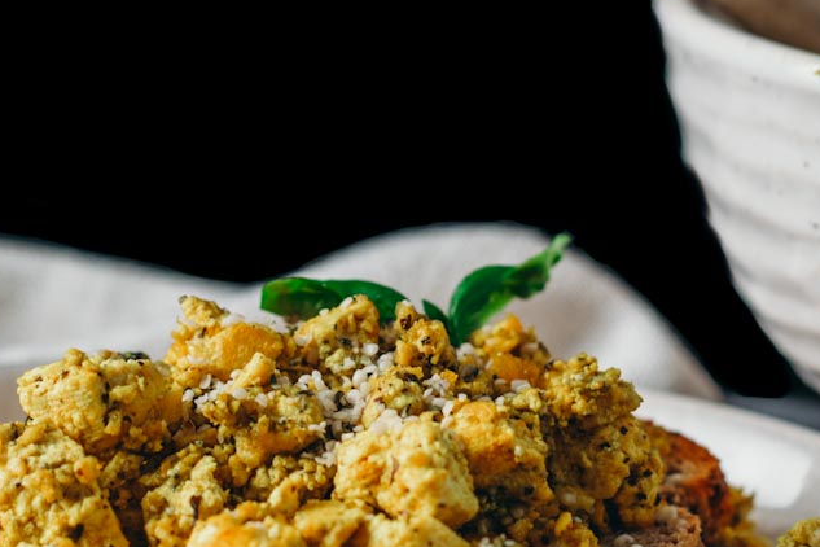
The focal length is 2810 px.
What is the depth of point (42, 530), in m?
0.472
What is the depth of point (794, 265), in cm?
57.7
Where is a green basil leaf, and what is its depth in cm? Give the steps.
Pixel: (324, 296)
Edges: (261, 296), (403, 296)
Apparent span = 403 − 261 = 142 px
True span ≈ 2.7 cm
Distance from the camera = focal length × true span ÷ apparent span = 2810 × 2.7 ÷ 142 = 53.4 cm
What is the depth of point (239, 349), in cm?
49.1
